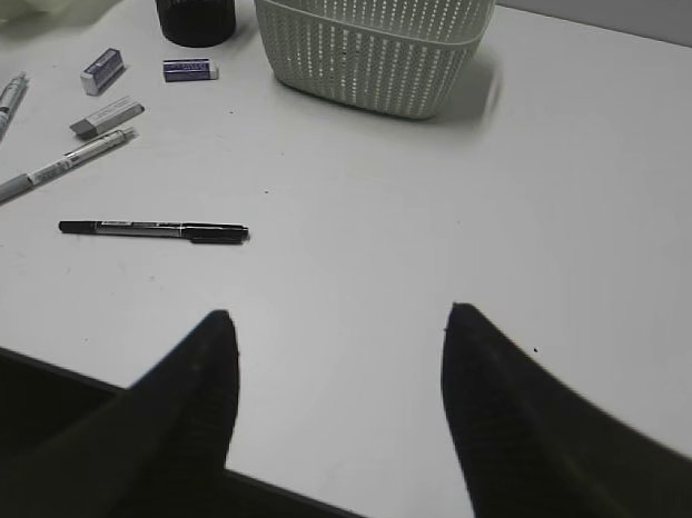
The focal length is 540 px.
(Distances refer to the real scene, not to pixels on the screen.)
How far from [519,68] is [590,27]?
130 millimetres

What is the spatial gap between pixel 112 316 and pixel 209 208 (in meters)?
0.11

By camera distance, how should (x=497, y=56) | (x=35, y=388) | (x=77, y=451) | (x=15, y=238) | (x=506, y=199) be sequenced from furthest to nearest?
(x=497, y=56)
(x=506, y=199)
(x=15, y=238)
(x=35, y=388)
(x=77, y=451)

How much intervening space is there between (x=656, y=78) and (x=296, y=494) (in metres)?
0.54

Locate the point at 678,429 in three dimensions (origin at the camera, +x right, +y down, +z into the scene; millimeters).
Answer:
(210, 108, 350)

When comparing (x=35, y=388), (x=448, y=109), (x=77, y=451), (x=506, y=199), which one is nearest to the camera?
(x=77, y=451)

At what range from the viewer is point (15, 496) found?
0.06m

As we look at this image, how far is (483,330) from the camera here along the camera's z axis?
10.6 centimetres

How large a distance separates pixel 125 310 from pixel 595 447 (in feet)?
1.16

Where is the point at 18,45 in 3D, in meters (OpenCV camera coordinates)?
(-0.318, -0.208, 0.528)

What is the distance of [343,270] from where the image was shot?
402 mm

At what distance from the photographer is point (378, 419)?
1.122ft

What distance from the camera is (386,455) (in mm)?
330

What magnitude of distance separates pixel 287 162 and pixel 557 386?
39.7cm

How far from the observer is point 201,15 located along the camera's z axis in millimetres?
527

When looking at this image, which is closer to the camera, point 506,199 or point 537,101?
point 506,199

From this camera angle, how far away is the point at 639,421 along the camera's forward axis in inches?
13.84

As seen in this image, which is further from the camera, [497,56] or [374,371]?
[497,56]

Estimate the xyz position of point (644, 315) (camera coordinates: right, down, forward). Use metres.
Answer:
(0.215, 0.040, 0.397)

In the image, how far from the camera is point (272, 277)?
39.6 centimetres

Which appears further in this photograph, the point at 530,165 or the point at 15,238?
the point at 530,165

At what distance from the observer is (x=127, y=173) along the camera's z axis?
44.4cm

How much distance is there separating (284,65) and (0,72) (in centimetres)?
26.3
